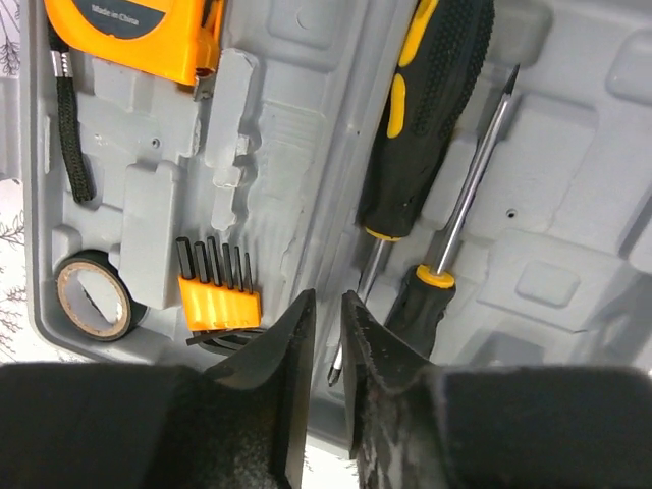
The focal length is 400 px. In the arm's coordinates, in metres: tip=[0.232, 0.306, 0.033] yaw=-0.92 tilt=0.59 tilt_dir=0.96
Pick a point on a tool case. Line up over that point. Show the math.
Tool case: pixel (257, 165)
Where the gripper would land: (330, 294)
Gap right in the image ≈ -0.030 m
Gap up in the image ≈ 0.047 m
Image right, in the arm's axes = (cos(yaw), sin(yaw)) = (cos(-0.92), sin(-0.92)) = (0.606, -0.796)
Image up, in the arm's axes = (-sin(yaw), cos(yaw)) = (0.796, 0.606)
Move = gap right × image right + gap up × image up = -0.030 × (0.606, -0.796) + 0.047 × (0.796, 0.606) = (0.019, 0.052) m
Target = tip + move = (0.232, 0.306) + (0.019, 0.052) = (0.251, 0.358) m
Length of the move = √(0.019² + 0.052²) = 0.055 m
Already lined up (within 0.02 m)? 0.055 ≥ 0.02, so no
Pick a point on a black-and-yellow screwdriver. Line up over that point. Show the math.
Black-and-yellow screwdriver: pixel (446, 41)
Where the gripper would land: (330, 294)
Gap right in the image ≈ 0.036 m
Gap up in the image ≈ 0.086 m
Image right, in the arm's axes = (cos(yaw), sin(yaw)) = (cos(-0.92), sin(-0.92)) = (0.606, -0.796)
Image up, in the arm's axes = (-sin(yaw), cos(yaw)) = (0.796, 0.606)
Move = gap right × image right + gap up × image up = 0.036 × (0.606, -0.796) + 0.086 × (0.796, 0.606) = (0.090, 0.023) m
Target = tip + move = (0.232, 0.306) + (0.090, 0.023) = (0.322, 0.329) m
Length of the move = √(0.090² + 0.023²) = 0.093 m
Already lined up (within 0.02 m)? 0.093 ≥ 0.02, so no
